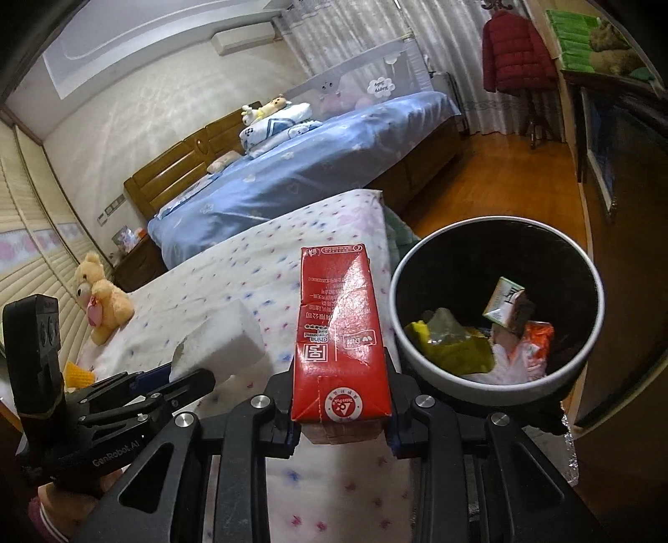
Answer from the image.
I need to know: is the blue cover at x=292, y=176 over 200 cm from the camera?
no
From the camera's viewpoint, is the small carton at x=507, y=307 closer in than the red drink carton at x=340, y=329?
no
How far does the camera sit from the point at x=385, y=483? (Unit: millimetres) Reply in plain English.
The point at x=385, y=483 has a depth from the camera of 103 mm.
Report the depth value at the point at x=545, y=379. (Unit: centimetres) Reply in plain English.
The point at x=545, y=379 sits 10.5 cm from the camera.
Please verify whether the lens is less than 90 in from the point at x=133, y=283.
yes
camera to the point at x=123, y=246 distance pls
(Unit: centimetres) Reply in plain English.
The point at x=123, y=246 has a depth from the camera of 148.0 cm.
